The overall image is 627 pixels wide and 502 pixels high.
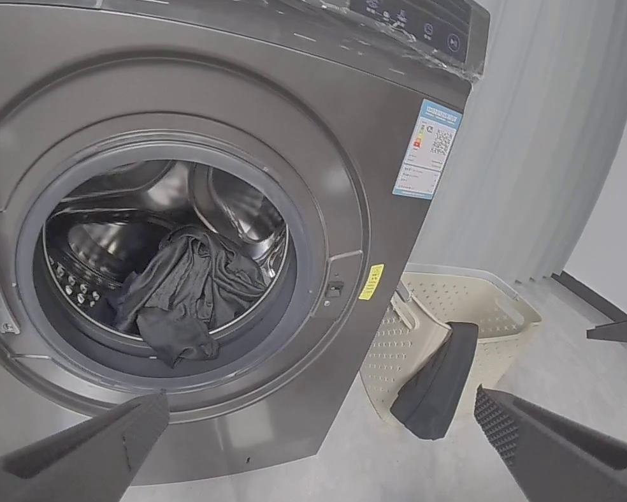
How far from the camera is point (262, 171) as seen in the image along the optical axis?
30.1cm

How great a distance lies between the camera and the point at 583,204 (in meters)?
1.619

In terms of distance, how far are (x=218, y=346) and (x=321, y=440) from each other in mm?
339

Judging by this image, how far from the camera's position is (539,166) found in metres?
1.271

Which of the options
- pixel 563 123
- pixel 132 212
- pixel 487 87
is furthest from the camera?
pixel 563 123

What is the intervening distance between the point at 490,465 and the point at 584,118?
1.576 m

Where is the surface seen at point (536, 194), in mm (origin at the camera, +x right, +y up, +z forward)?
(1048, 254, 1352)

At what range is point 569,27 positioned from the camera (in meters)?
0.954

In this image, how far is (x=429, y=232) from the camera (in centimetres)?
120.5

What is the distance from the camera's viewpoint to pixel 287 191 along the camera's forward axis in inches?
12.62

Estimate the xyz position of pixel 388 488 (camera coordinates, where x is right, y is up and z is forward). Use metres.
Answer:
(0.163, -0.524, 0.630)

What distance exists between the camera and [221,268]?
52.1 centimetres

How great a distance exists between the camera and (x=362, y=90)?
288mm

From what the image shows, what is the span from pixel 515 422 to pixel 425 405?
2.101 ft

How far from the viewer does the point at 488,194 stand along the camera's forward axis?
4.013 ft

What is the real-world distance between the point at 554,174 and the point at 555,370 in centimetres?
90.2

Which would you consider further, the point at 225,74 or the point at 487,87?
the point at 487,87

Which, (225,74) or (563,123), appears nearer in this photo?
(225,74)

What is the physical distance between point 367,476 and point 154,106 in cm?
78.2

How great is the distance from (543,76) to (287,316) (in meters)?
1.358

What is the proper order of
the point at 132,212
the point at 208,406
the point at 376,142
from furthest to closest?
the point at 132,212
the point at 208,406
the point at 376,142

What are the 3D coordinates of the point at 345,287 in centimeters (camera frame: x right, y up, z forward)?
(4.1, -4.7, 42.4)

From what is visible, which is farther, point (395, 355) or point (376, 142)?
point (395, 355)
